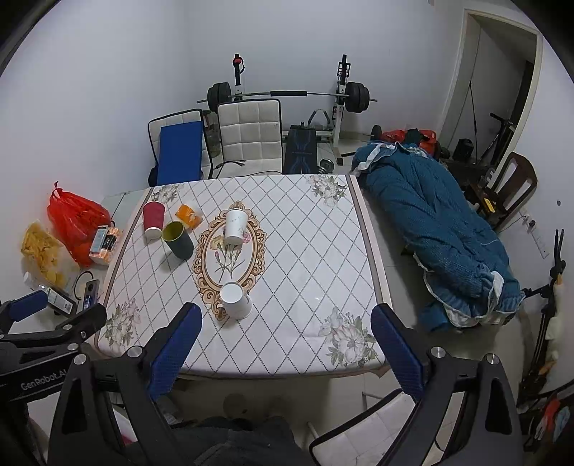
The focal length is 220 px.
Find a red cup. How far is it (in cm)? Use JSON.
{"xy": [154, 211], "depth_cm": 64.0}
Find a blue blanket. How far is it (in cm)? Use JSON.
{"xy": [463, 257], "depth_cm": 88.0}
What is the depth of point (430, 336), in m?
1.080
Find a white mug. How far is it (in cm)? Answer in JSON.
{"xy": [238, 304], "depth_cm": 46.1}
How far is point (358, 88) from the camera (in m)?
1.563
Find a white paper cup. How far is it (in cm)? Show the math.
Position in the image: (236, 219)
Opposite edges: (234, 244), (237, 208)
Size in pixels = sqrt((237 - 234)**2 + (244 - 208)**2) = 36 px
Physical size ~ 10.5 cm
Distance from the camera = focal length * physical size / size in pixels = 220 * 10.5 / 36 = 64.2 cm
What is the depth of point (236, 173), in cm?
131.9
